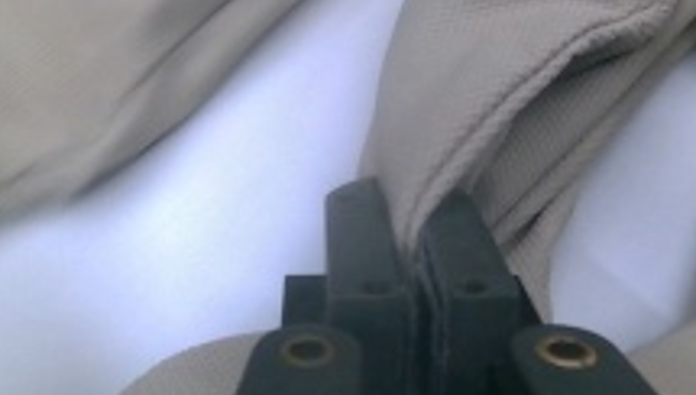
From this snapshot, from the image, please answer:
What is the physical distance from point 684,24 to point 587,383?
8.0 cm

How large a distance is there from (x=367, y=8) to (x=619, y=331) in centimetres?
7.7

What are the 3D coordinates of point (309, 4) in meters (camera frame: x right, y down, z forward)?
(-0.008, -0.039, 0.141)

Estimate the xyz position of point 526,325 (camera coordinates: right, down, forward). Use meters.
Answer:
(0.020, 0.014, 0.080)

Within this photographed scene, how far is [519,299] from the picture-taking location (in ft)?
0.27

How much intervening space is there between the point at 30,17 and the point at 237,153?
52 mm

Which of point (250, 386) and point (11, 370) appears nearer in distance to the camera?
point (250, 386)

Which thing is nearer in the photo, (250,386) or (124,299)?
(250,386)

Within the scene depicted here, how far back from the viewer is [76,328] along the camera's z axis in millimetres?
118

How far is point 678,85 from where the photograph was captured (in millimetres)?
114

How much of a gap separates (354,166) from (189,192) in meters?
0.03

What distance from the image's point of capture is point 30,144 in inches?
4.80

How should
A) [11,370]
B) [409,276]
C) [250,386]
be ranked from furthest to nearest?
[11,370], [409,276], [250,386]

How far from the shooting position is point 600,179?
0.349 ft

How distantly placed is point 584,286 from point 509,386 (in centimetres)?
4.9

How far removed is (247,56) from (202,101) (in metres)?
0.01

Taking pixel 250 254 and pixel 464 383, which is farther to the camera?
pixel 250 254

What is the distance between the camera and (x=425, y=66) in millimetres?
114

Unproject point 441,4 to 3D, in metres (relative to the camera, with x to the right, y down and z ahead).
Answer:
(0.016, -0.033, 0.121)

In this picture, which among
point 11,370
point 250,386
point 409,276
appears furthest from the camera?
point 11,370

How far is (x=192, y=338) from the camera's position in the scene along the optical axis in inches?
4.59

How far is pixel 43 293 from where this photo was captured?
0.394 ft

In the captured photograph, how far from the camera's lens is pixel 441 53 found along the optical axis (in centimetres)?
11.4
